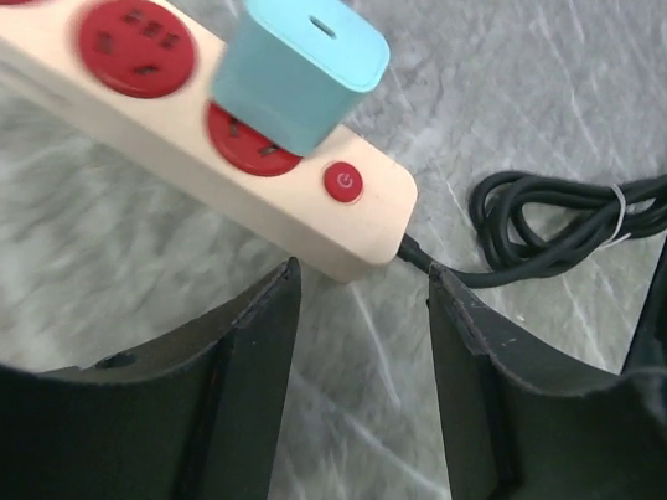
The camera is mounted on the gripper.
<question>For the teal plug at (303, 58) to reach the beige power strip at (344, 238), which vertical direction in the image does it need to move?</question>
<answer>down</answer>
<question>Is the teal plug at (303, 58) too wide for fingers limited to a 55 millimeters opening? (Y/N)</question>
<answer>N</answer>
